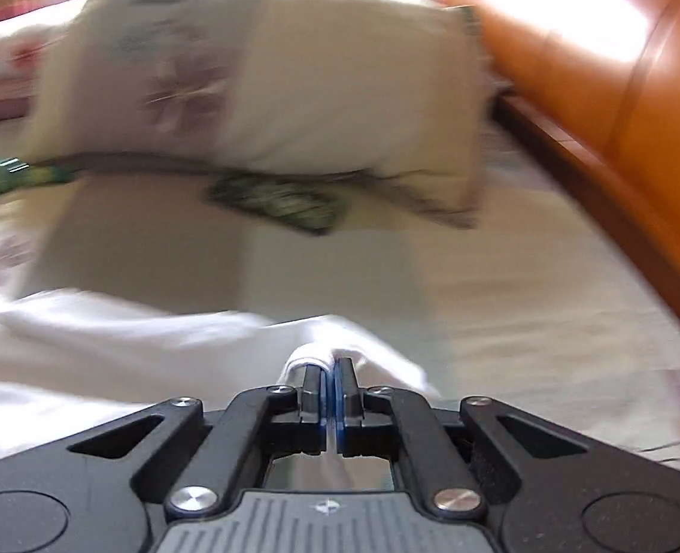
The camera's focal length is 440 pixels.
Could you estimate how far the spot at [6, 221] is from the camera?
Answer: Around 0.448 metres.
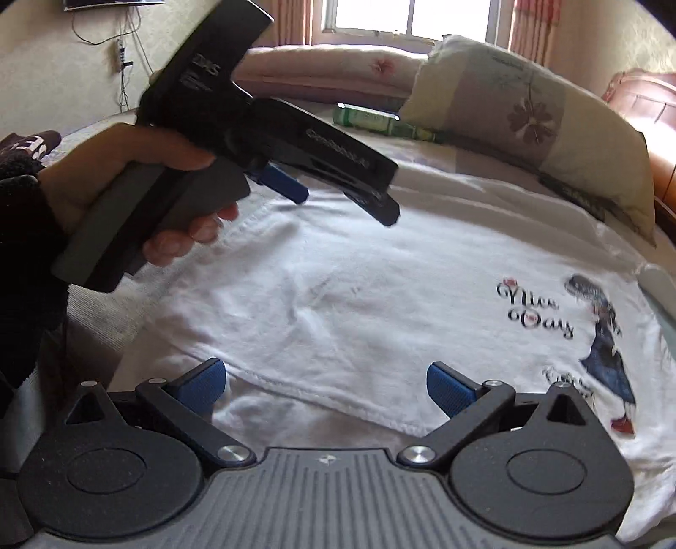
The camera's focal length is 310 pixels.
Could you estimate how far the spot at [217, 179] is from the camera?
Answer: Around 0.171 metres.
